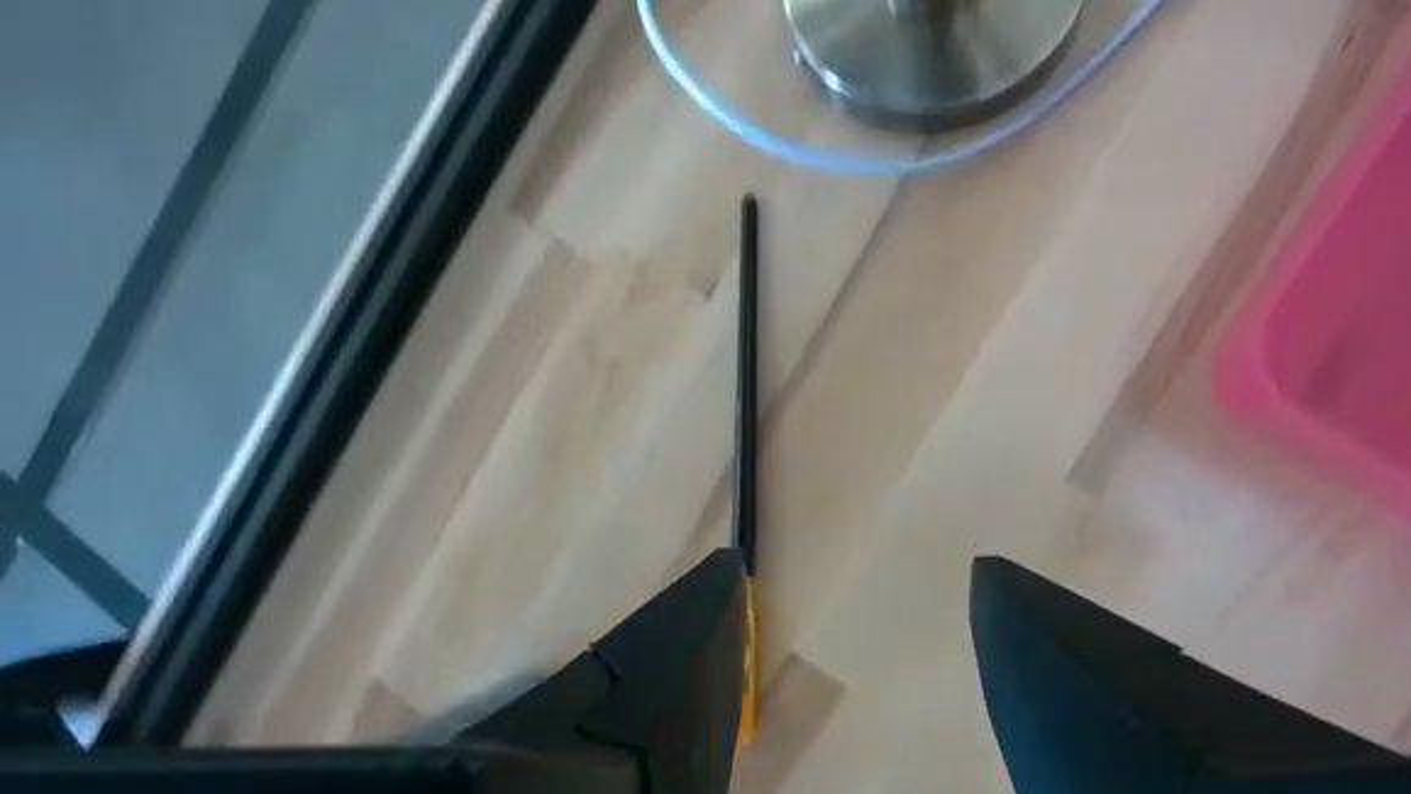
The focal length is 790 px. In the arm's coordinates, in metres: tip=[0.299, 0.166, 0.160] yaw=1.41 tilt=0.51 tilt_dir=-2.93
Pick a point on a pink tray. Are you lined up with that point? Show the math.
Pink tray: at (1392, 355)
Spot straight below the gripper: (914, 563)
Offset right in the image ≈ 0.142 m
Offset up in the image ≈ 0.061 m
Image right, in the arm's axes = (cos(yaw), sin(yaw)) = (cos(1.41), sin(1.41)) = (0.160, 0.987)
Image up, in the arm's axes = (-sin(yaw), cos(yaw)) = (-0.987, 0.160)
Move = offset right × image right + offset up × image up = 0.142 × (0.160, 0.987) + 0.061 × (-0.987, 0.160) = (-0.037, 0.150) m
Goal = tip + move = (0.299, 0.166) + (-0.037, 0.150) = (0.262, 0.316) m
Distance to move = √((-0.037)² + 0.150²) = 0.154 m
Lined up (within 0.02 m)? 0.154 ≥ 0.02, so no
